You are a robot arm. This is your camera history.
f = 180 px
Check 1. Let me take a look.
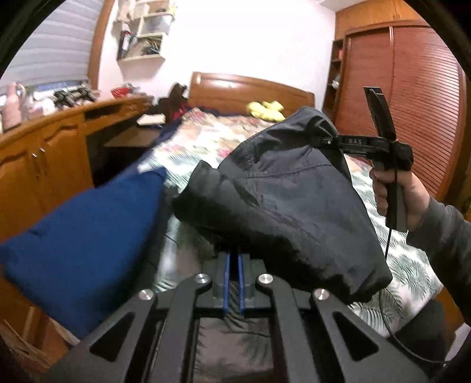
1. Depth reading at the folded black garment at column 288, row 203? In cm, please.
15.6 cm
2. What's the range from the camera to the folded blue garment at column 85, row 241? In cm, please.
15.9 cm
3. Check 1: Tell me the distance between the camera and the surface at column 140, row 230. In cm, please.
21.2 cm
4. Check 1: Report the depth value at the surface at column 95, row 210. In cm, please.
21.3 cm
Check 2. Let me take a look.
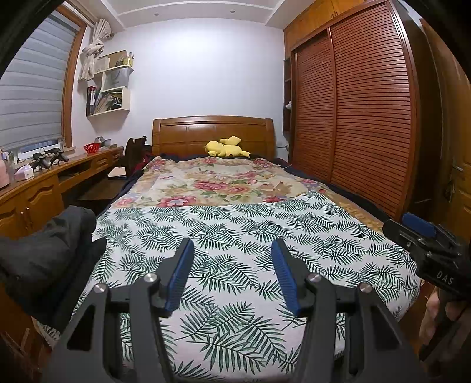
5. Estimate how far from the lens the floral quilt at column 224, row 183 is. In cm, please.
129.4 cm
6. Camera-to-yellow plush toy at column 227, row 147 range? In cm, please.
193.1 cm
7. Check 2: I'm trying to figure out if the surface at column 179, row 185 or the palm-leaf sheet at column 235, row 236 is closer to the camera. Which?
the palm-leaf sheet at column 235, row 236
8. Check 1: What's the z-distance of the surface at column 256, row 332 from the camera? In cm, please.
18.0 cm
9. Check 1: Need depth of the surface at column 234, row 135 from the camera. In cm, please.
122.4 cm
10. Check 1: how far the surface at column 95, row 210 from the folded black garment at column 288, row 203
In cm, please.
26.5 cm
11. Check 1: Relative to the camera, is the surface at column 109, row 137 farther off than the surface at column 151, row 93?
no
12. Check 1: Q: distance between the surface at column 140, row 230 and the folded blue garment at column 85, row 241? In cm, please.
7.8 cm
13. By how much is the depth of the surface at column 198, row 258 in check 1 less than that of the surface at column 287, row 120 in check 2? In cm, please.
182.8 cm
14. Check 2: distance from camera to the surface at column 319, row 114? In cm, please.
132.7 cm
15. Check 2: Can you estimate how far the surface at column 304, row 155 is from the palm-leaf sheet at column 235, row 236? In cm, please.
137.4 cm
